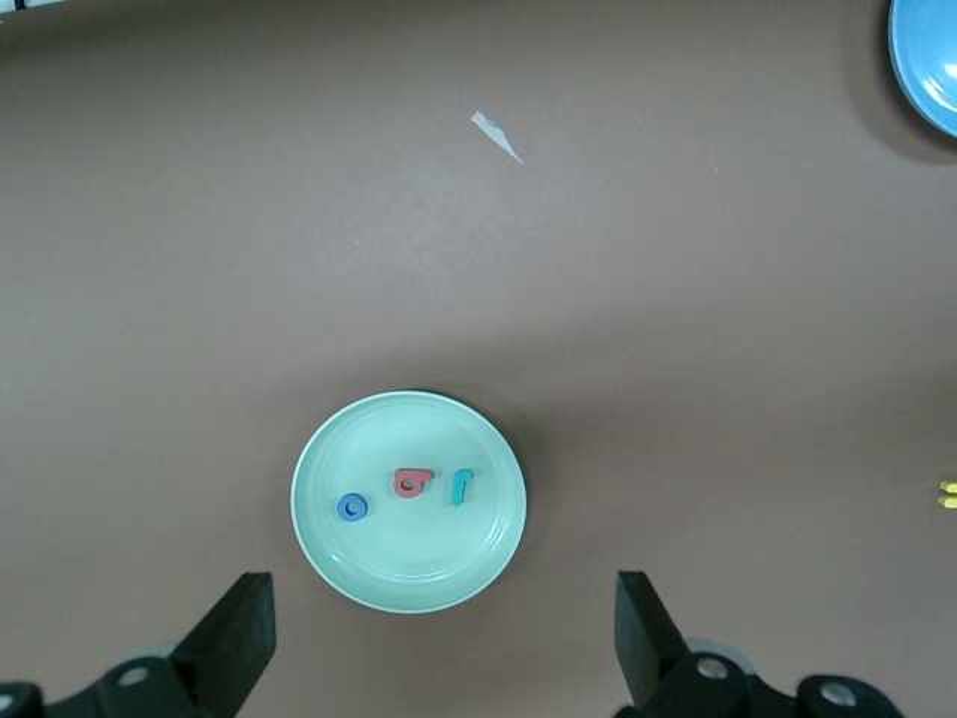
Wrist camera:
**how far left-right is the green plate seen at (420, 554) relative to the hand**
Left 4.6 cm

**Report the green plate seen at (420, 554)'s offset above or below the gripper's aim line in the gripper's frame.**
Down 13.8 cm

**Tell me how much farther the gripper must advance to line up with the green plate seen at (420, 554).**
~34.5 cm

